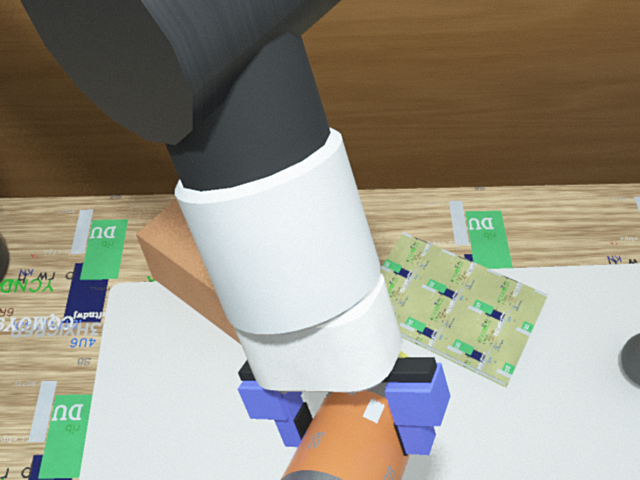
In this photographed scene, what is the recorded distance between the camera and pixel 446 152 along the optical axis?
1.097 m

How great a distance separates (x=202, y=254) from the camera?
0.288 meters

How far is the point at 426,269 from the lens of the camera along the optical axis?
31.31 inches

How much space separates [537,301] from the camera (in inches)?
30.28

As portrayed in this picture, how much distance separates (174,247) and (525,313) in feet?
1.223

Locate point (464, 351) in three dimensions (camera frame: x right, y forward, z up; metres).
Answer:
(0.148, 0.737, -0.114)

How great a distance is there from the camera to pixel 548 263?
2.662 ft

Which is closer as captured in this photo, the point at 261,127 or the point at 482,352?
the point at 261,127

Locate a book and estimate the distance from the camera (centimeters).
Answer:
(460, 308), 76.6 centimeters

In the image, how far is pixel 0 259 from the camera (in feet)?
2.621

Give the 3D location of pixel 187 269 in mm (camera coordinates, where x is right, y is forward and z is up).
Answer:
(-131, 709, -29)

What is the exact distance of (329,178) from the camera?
27.0cm

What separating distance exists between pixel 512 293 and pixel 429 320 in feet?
0.320

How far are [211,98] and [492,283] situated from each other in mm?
597

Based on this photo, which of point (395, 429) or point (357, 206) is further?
point (395, 429)

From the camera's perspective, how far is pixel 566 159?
1114 millimetres

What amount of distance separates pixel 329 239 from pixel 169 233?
488 mm

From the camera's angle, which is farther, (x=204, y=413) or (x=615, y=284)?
(x=615, y=284)
